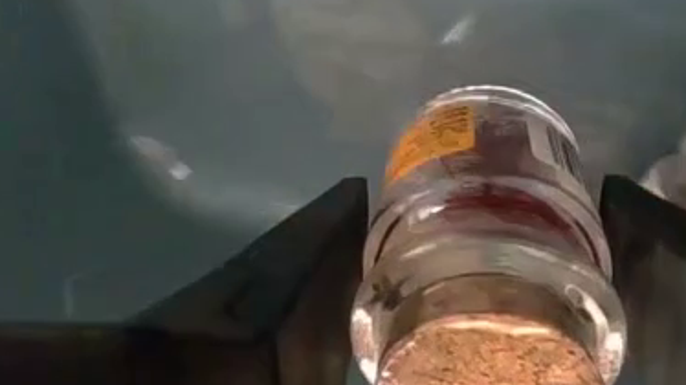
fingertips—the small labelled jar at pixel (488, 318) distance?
4.3 cm.

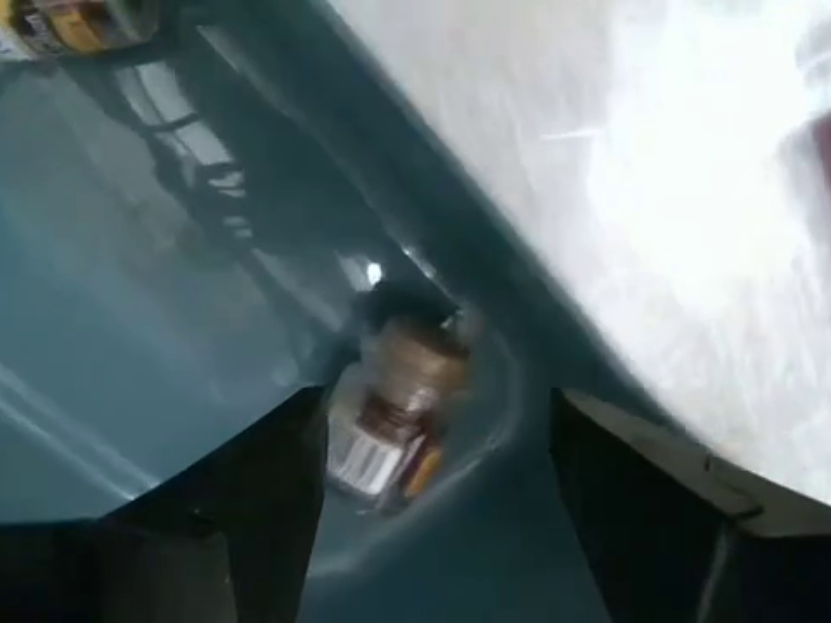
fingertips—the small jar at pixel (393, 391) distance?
8.3 cm.

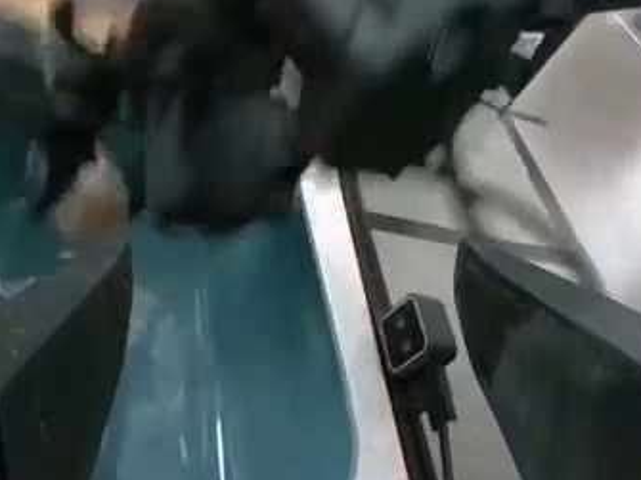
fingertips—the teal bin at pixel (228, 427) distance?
30.0 cm.

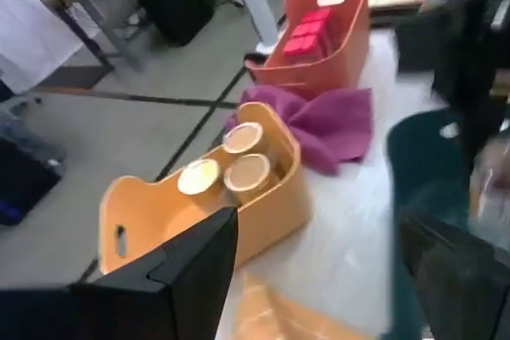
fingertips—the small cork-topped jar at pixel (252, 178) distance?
28.0 cm.

